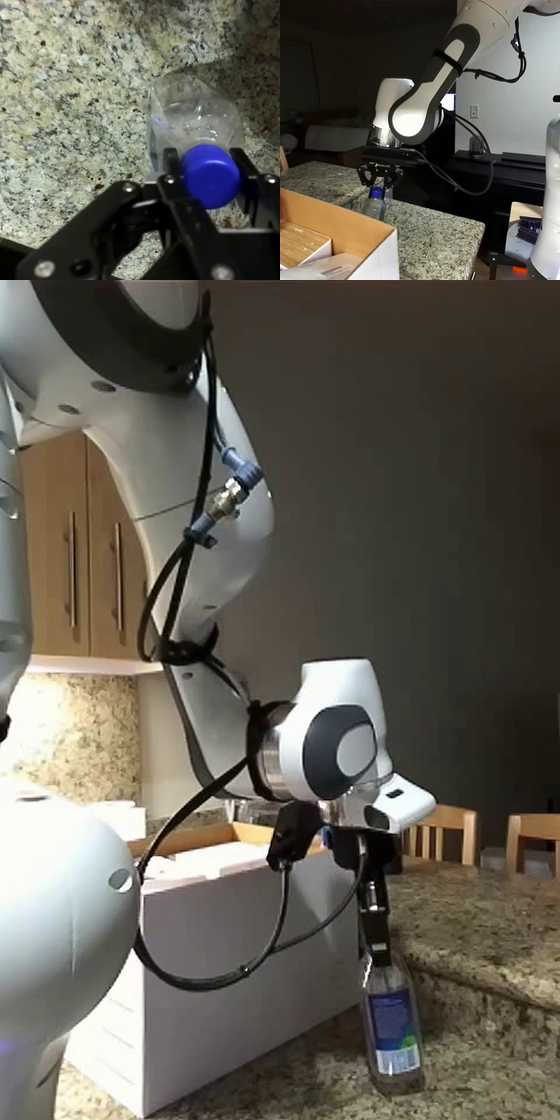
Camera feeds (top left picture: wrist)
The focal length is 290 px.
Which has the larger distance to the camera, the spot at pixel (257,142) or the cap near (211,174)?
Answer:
The spot at pixel (257,142) is further.
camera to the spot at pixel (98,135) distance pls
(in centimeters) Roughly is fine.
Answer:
34 centimeters or so.
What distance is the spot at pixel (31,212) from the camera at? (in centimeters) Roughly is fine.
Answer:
Around 37 centimeters.
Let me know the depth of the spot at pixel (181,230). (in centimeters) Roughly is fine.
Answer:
It's about 9 centimeters away.
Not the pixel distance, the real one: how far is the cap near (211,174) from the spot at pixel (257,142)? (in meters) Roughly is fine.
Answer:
I'd say 0.28 meters.
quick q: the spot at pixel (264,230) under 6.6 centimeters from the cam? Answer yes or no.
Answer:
no
